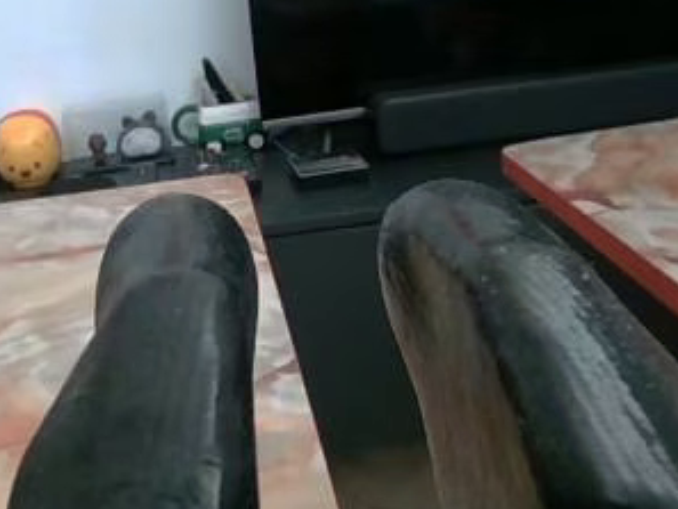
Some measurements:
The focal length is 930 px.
> Which is farther out, the spot at (640,186) or the spot at (3,192)?
The spot at (3,192).
> camera to the spot at (119,124) longer than camera to the spot at (654,259)? (yes/no)
Yes.
> How far is the spot at (473,197) from me, looking through this camera? A rough figure will do.
About 10 centimeters.
> How far is it from the spot at (103,281) over to the spot at (3,192)? A rough figure will do.
About 133 centimeters.
> From the camera's point of view, is the spot at (208,293) more than 3 centimeters away? (yes/no)
Yes.
> The spot at (103,281) — depth? A rough figure will do.
About 9 centimeters.
> Distance of the spot at (654,259) relative to the spot at (208,293)? A rough figure will do.
About 49 centimeters.
